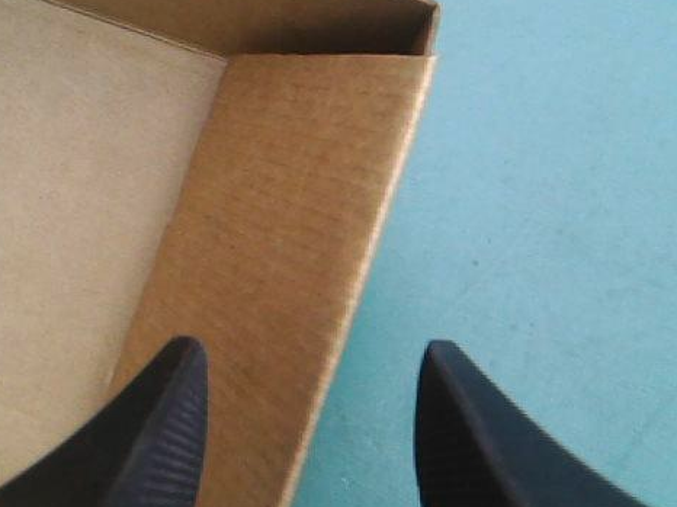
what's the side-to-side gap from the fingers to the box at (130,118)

Left by 64 mm

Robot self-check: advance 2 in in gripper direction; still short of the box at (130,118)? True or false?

True

